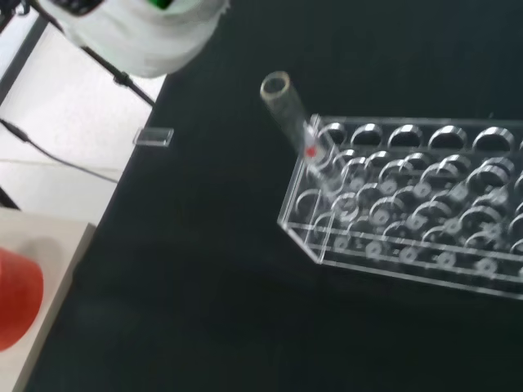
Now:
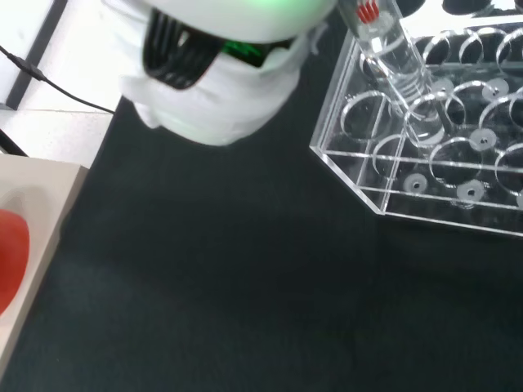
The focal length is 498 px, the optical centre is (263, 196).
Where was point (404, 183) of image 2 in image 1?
[334, 242]
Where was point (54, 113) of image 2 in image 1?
[9, 163]
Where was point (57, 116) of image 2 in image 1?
[13, 166]
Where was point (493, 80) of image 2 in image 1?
[386, 182]
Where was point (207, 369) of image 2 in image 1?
[198, 372]
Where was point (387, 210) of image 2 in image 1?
[323, 260]
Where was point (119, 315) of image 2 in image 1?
[126, 337]
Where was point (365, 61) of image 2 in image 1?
[309, 171]
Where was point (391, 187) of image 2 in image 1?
[326, 244]
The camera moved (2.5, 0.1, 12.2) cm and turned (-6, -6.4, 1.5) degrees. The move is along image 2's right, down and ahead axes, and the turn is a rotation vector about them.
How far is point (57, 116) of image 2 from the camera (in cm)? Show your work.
Same point in image 1: (13, 166)
Lens distortion: small
Corrected for the turn = (13, 166) rotated by (6, 6.4, -1.5) degrees = (76, 121)
Parallax in x = 76 - 57 = 19 px
Pixels from centre = 76 - 263 = -187 px
Depth = (focal length * move right - pixels from centre * move ahead) / parallax = (498 * 2.5 - (-187) * 12.2) / 19 = (1245 - (-2281.4)) / 19 = 3526.4 / 19 = 185.6 cm
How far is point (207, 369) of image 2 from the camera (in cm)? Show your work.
Same point in image 1: (198, 372)
Lens distortion: small
Corrected for the turn = (198, 372) rotated by (6, 6.4, -1.5) degrees = (259, 315)
Parallax in y = 315 - 369 = -54 px
Pixels from centre = 315 - 196 = 119 px
Depth = (focal length * move down - pixels from centre * move ahead) / parallax = (498 * 0.1 - 119 * 12.2) / (-54) = (49.8 - 1451.8) / (-54) = -1402 / (-54) = 26.0 cm
